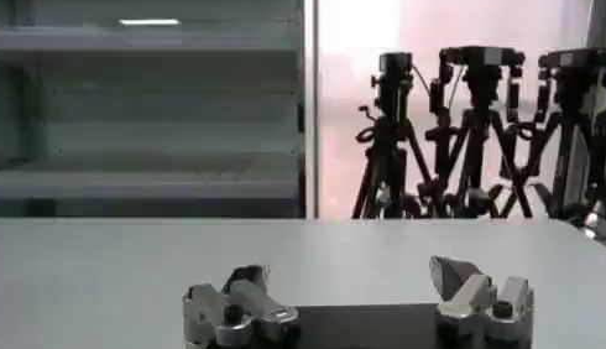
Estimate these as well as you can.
[request] Judging from the image, how far is the point at 64,348 from the point at 557,8 in mm?
[reply] 1761 mm
[request] When you look at this photo, can you tell me which of the two, the point at 557,8 or the point at 589,298, is positioned farther away from the camera that took it?
[reply] The point at 557,8
[request] Guess how far the point at 370,171 is from the lens. Report lengths in mm.
[reply] 1257 mm
[request] Taking the point at 64,348 as the reference, how far behind it is the point at 246,27 in depth in mm?
[reply] 1040 mm
[request] Now find how far the point at 370,171 is from the point at 589,298. Report lengths in mm.
[reply] 907 mm
[request] How far is the point at 246,27 from the point at 100,306 in mm?
[reply] 1148 mm
[request] farther from camera: the point at 570,124 or the point at 100,306?
[reply] The point at 570,124
